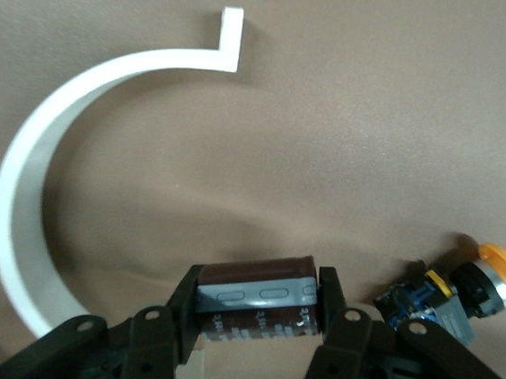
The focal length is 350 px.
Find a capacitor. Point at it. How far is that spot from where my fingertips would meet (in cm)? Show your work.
Where the fingertips would meet: at (262, 297), depth ≈ 16.4 cm
Capacitor: at (260, 299), depth ≈ 13.3 cm
Ahead = object depth − fingertip depth = 13.3 − 16.4 = -3.1 cm
Right of the fingertips ≈ 0.1 cm
Down from the fingertips ≈ -1.1 cm
Total distance = √(ahead² + right² + down²) = √((-3.1)² + 0.1² + (-1.1)²) = 3.3 cm
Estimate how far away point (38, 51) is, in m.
0.15
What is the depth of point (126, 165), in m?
0.17
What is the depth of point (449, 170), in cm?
19.8
